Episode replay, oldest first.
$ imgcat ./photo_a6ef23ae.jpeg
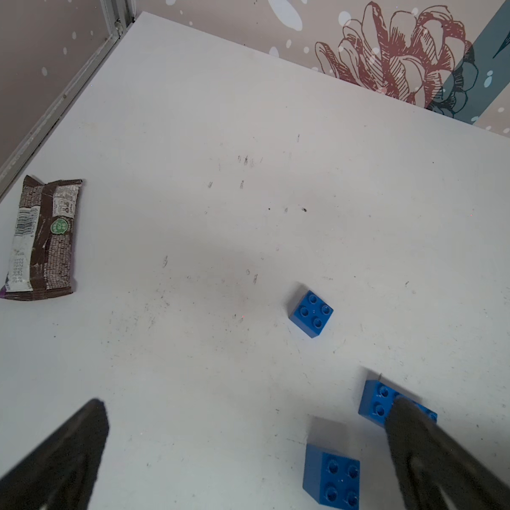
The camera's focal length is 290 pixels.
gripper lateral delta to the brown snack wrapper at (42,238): left 8 inches
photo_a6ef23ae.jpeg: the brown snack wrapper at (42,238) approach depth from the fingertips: 8 inches
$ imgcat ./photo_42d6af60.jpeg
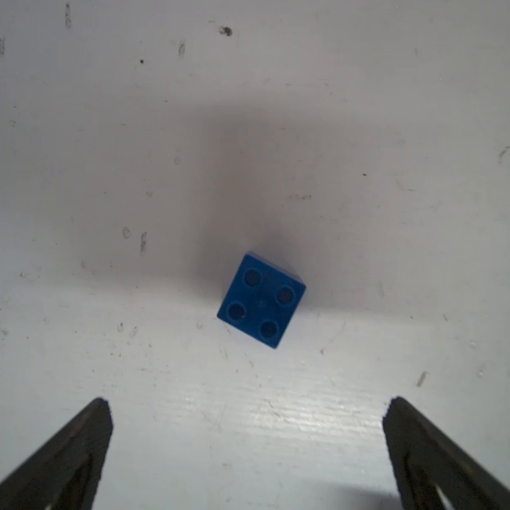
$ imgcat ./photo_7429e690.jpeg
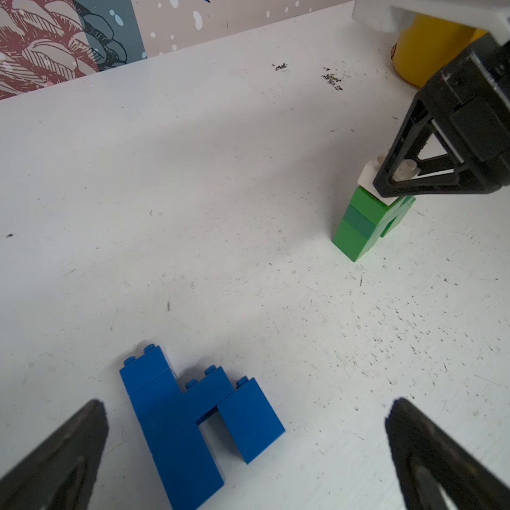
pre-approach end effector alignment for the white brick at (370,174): right 4 inches, then up 1 inch
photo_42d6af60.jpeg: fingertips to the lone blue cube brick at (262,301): right 0 inches, then up 0 inches, then forward 2 inches
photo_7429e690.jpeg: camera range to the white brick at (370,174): 9 inches
